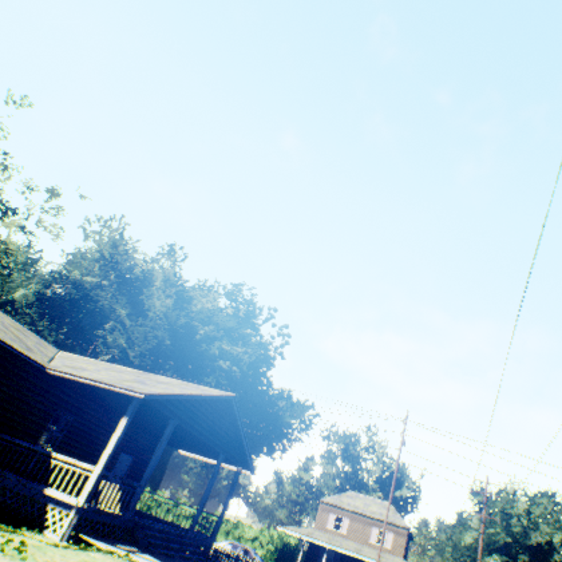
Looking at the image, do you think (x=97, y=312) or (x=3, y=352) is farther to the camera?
(x=97, y=312)

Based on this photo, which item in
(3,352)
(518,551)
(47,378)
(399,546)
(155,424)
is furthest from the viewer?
(518,551)

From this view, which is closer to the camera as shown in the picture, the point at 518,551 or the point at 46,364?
the point at 46,364

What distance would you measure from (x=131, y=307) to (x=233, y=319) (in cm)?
1529

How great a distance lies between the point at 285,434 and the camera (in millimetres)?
65805

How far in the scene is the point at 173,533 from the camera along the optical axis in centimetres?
1725

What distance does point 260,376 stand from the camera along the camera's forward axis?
76591 mm

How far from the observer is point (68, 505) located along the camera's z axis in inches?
518

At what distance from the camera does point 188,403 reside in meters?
17.2

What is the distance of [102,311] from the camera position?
221ft

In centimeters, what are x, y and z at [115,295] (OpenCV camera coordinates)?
(-2464, 252, 6689)

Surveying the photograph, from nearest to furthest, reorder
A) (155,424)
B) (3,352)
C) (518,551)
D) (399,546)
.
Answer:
1. (3,352)
2. (155,424)
3. (399,546)
4. (518,551)

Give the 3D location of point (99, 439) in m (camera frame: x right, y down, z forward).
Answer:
(-8.22, 7.38, 20.06)

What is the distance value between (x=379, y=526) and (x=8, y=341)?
44667mm

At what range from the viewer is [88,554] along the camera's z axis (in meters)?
10.0

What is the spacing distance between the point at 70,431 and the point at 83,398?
142cm

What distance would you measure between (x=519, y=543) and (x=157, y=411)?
270 feet

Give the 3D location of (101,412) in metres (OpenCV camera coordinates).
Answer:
(-8.09, 6.10, 19.95)

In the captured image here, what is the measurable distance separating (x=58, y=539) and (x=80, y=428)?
6973 millimetres

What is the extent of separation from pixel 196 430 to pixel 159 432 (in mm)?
4059

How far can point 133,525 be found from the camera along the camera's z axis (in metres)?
15.2

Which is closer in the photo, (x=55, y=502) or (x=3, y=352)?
(x=55, y=502)

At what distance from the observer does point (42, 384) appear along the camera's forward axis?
674 inches
